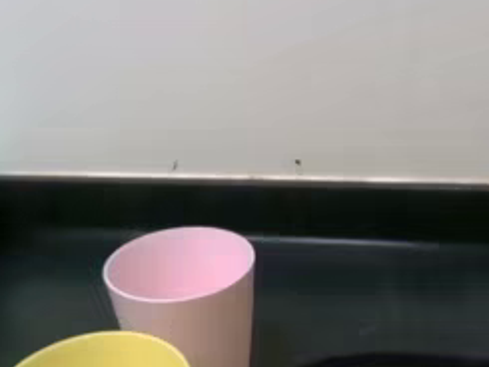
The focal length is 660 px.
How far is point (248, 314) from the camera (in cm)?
32.6
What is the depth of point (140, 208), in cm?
52.9
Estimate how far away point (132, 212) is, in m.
0.532
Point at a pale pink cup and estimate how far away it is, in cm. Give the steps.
Position in the image: (178, 272)
Endpoints: (120, 323), (250, 323)
Size in the image = 250 - 120 = 130 px
Physical size: about 6.3 cm
Distance from the camera = focal length * physical size / size in the image = 660 * 6.3 / 130 = 32.0 cm
